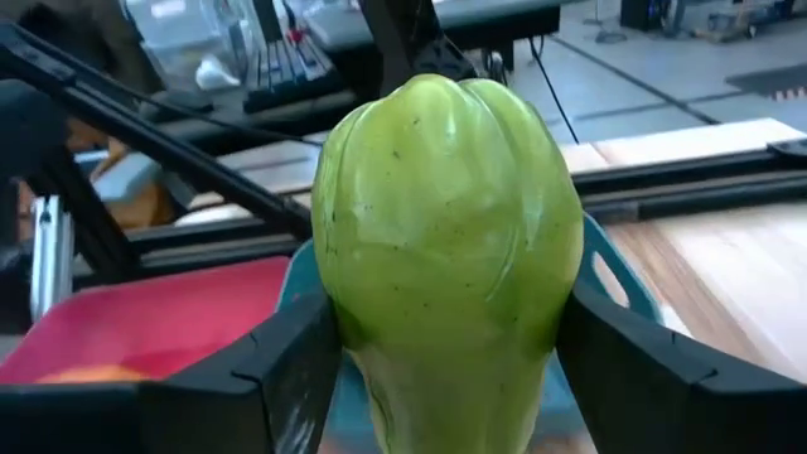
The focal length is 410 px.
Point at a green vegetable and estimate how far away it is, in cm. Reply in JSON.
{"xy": [449, 213], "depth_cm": 8.4}
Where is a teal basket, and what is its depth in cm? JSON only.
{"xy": [348, 429], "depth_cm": 22.4}
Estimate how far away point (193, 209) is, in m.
0.513
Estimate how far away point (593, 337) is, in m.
0.084
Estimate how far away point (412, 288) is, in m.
0.086
